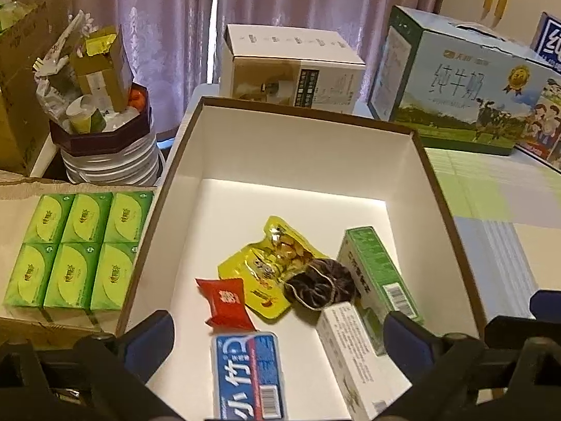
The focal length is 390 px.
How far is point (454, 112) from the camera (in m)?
0.525
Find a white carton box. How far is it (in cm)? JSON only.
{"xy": [290, 68], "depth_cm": 44.6}
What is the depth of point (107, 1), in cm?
112.5
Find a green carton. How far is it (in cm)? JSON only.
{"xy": [375, 277], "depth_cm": 31.7}
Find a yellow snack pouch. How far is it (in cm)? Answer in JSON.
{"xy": [271, 259], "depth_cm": 35.9}
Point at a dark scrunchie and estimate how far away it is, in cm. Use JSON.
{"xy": [318, 290], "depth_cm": 32.2}
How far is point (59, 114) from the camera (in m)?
0.811
